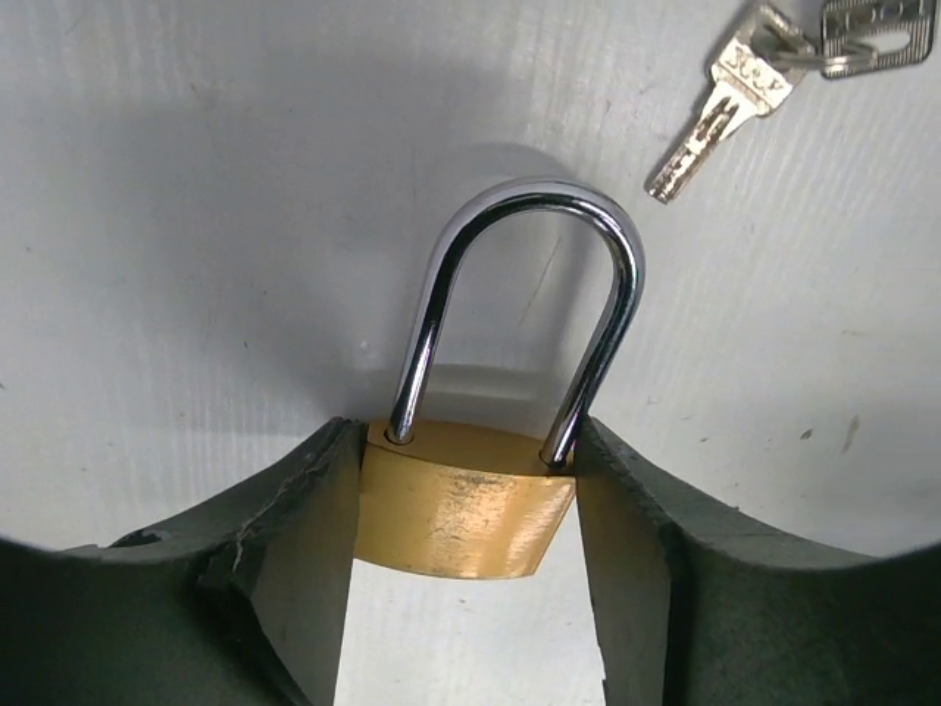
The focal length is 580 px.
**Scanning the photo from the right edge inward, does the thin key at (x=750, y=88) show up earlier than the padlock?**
yes

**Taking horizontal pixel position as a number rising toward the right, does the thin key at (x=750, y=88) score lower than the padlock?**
no

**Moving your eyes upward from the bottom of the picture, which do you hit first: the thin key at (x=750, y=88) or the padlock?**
the padlock

